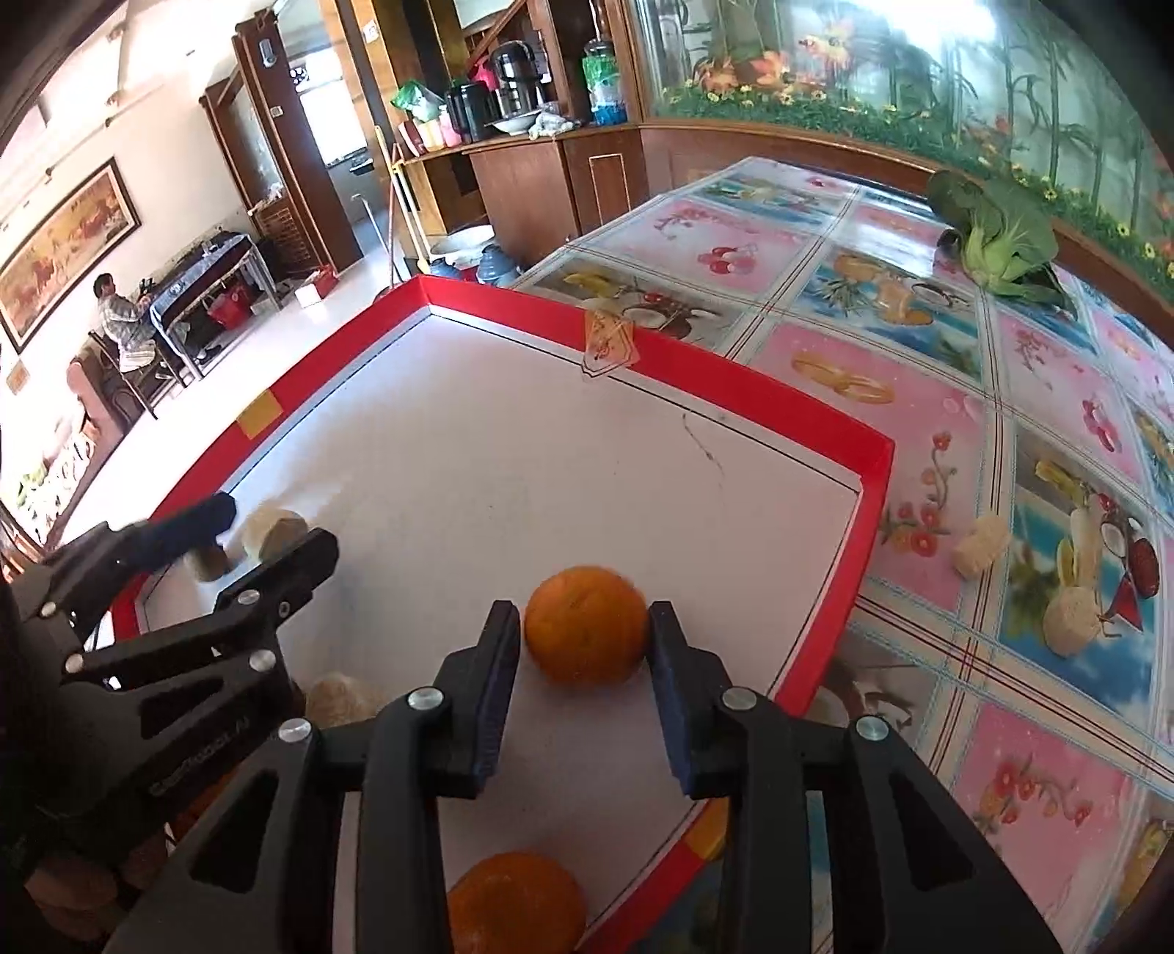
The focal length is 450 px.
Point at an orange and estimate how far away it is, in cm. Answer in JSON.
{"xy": [585, 617], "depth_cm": 10.4}
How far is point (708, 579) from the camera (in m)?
0.135
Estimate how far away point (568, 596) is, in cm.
10.8
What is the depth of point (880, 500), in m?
0.112
